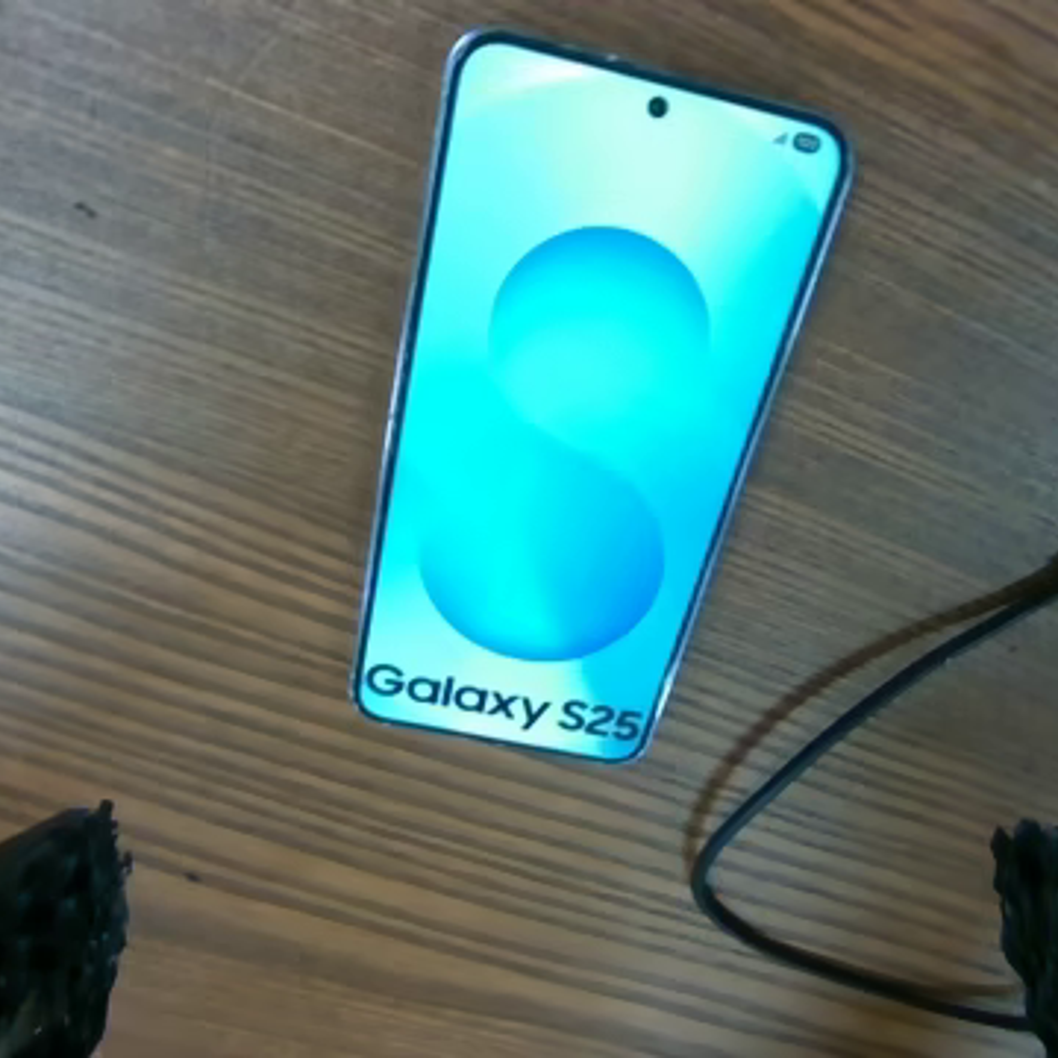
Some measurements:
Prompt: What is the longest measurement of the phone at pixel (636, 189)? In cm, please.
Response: 14.4 cm

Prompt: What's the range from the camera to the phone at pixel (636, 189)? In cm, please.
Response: 16.7 cm

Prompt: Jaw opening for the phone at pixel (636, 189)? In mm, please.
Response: 71 mm

